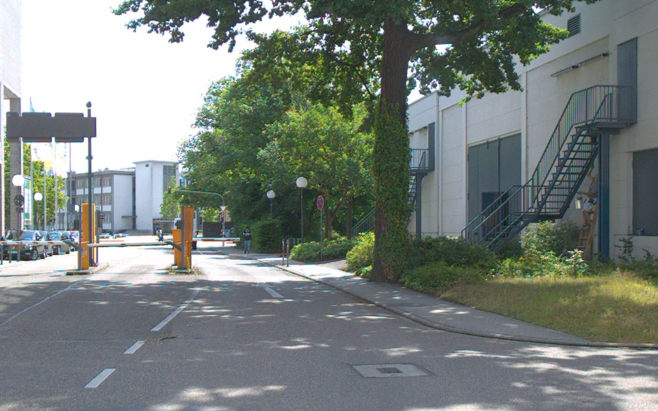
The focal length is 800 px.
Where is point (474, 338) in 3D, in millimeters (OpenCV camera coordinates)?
(2021, 1764, 11076)

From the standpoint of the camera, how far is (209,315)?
13.3 m

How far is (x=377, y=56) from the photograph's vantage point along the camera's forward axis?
25846 millimetres

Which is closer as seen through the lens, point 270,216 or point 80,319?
point 80,319

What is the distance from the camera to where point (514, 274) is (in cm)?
1951

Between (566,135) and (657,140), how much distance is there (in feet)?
9.83

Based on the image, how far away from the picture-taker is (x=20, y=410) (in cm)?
647

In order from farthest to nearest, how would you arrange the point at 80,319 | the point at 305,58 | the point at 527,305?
the point at 305,58, the point at 527,305, the point at 80,319

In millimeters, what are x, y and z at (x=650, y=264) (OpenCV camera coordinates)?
(7667, 1355, 19250)

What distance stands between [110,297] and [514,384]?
428 inches

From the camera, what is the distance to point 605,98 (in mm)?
24511

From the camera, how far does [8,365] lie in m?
8.49

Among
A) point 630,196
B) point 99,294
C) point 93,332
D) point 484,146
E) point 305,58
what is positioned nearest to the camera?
point 93,332

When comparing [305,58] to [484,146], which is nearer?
[305,58]

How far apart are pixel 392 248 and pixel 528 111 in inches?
451

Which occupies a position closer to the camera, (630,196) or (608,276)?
(608,276)

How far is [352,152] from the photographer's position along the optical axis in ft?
138

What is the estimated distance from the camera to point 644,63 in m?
22.3

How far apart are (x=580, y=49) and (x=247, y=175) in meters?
45.1

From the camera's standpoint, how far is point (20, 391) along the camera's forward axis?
723cm

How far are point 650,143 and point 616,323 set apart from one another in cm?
1140

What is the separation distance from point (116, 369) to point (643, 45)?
1870cm

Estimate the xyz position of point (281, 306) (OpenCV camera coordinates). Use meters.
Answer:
(-0.90, 1.82, 14.99)
